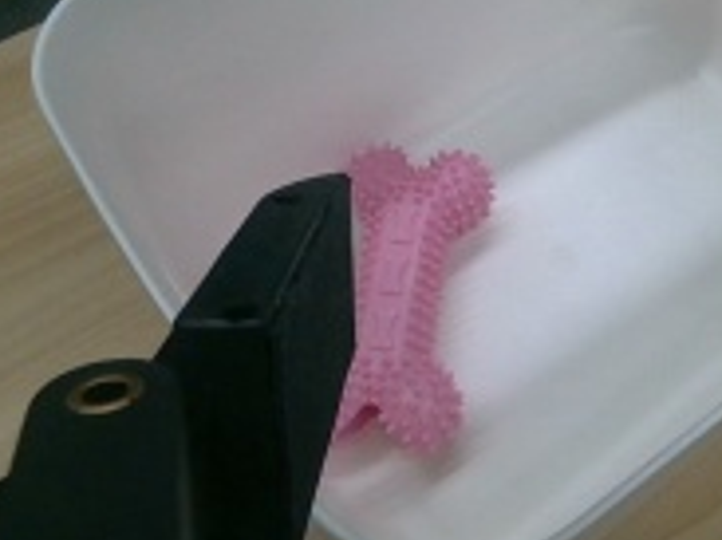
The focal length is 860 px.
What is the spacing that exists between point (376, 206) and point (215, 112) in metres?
0.07

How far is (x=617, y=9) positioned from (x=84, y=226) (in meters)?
0.24

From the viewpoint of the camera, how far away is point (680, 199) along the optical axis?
13.25 inches

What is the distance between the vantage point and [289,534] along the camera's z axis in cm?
8.0

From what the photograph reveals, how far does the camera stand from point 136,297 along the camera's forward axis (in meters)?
0.34

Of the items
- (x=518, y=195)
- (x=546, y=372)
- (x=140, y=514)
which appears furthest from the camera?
(x=518, y=195)

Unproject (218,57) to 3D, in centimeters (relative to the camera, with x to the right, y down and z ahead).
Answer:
(-4.4, -6.7, 27.0)

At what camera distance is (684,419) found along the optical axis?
29.6 centimetres

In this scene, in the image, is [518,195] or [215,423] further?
[518,195]

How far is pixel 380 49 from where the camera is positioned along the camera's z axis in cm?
31.1

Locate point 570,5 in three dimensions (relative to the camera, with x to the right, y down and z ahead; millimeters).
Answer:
(91, -115, 357)

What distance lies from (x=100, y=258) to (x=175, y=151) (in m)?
0.09

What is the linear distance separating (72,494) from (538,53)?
33.4 centimetres

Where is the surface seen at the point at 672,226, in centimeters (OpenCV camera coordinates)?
(12.5, -1.7, 33.2)

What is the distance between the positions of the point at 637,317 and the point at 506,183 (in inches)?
3.00

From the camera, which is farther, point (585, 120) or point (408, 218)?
point (585, 120)

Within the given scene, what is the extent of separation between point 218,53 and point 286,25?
2.5 centimetres

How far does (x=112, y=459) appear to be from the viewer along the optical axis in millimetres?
65

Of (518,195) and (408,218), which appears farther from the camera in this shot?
(518,195)

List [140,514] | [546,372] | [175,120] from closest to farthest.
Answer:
[140,514] < [175,120] < [546,372]

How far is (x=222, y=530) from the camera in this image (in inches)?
3.14

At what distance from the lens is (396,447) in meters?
0.30

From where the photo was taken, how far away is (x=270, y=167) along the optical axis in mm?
318
